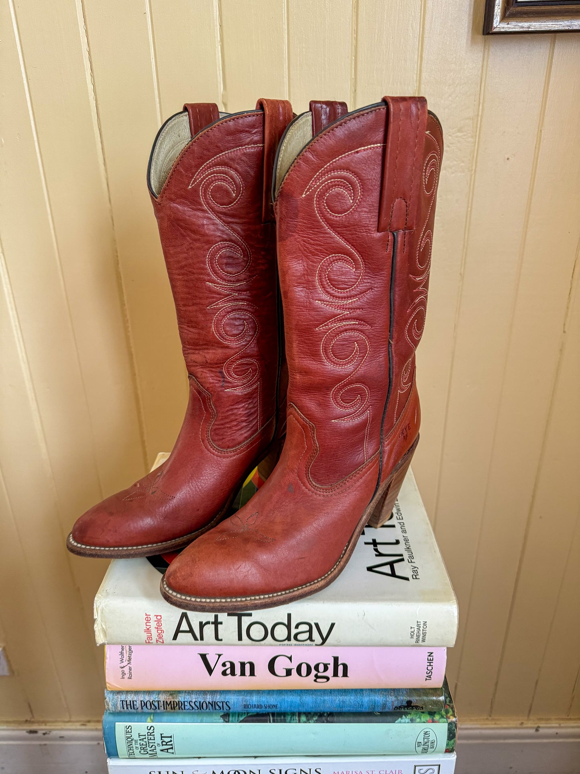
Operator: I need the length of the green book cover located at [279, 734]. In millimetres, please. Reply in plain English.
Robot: Around 274mm long.
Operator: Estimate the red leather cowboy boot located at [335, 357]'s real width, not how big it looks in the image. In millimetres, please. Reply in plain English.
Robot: That'd be about 97mm.
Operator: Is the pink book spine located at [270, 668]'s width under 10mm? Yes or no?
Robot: No.
